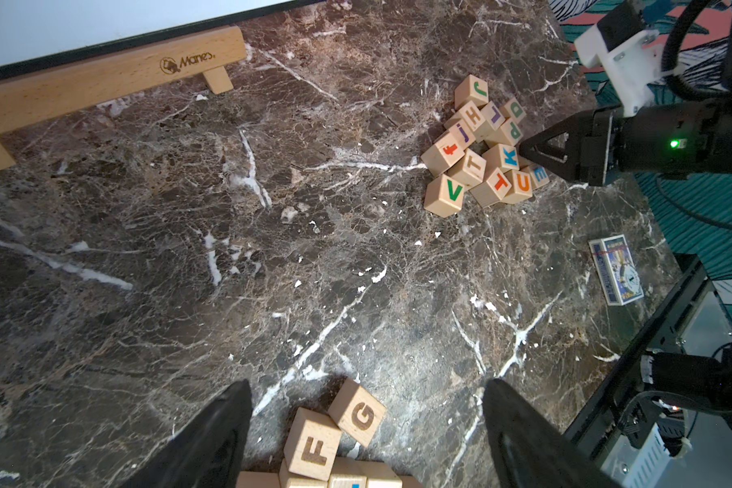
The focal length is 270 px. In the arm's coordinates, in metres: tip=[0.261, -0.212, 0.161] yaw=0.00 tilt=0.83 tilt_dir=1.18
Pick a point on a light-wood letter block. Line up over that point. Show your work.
Light-wood letter block: at (358, 412)
Where the gripper would land: (296, 351)
Gap right in the picture ~ 0.044 m
Gap up in the picture ~ -0.040 m
Picture right, in the arm's axes = (cos(yaw), sin(yaw)) = (cos(0.00), sin(0.00)) = (1.000, 0.000)
Picture up, in the arm's axes = (-sin(yaw), cos(yaw)) = (0.000, 1.000)
Move = gap right * picture right + gap up * picture up = 0.044 * (1.000, 0.000) + (-0.040) * (0.000, 1.000) = (0.044, -0.040) m
New position = tip + move = (0.261, -0.212) + (0.044, -0.040) = (0.305, -0.252) m
Length of the move = sqrt(0.044**2 + (-0.040)**2) = 0.059 m
Lined up before moving (within 0.02 m)? 0.059 >= 0.02, so no
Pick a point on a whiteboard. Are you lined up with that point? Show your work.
Whiteboard: at (92, 24)
Where the gripper would land: (296, 351)
Gap right in the picture ~ -0.144 m
Gap up in the picture ~ 0.184 m
Picture right, in the arm's axes = (cos(yaw), sin(yaw)) = (cos(0.00), sin(0.00)) = (1.000, 0.000)
Picture up, in the arm's axes = (-sin(yaw), cos(yaw)) = (0.000, 1.000)
Move = gap right * picture right + gap up * picture up = -0.144 * (1.000, 0.000) + 0.184 * (0.000, 1.000) = (-0.144, 0.184) m
New position = tip + move = (0.261, -0.212) + (-0.144, 0.184) = (0.117, -0.028) m
Length of the move = sqrt((-0.144)**2 + 0.184**2) = 0.234 m
Lined up (within 0.02 m)? 0.234 >= 0.02, so no
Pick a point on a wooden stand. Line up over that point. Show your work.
Wooden stand: at (73, 88)
Where the gripper would land: (296, 351)
Gap right in the picture ~ -0.148 m
Gap up in the picture ~ 0.146 m
Picture right, in the arm's axes = (cos(yaw), sin(yaw)) = (cos(0.00), sin(0.00)) = (1.000, 0.000)
Picture up, in the arm's axes = (-sin(yaw), cos(yaw)) = (0.000, 1.000)
Move = gap right * picture right + gap up * picture up = -0.148 * (1.000, 0.000) + 0.146 * (0.000, 1.000) = (-0.148, 0.146) m
New position = tip + move = (0.261, -0.212) + (-0.148, 0.146) = (0.113, -0.066) m
Length of the move = sqrt((-0.148)**2 + 0.146**2) = 0.208 m
Lined up before moving (within 0.02 m)? 0.208 >= 0.02, so no
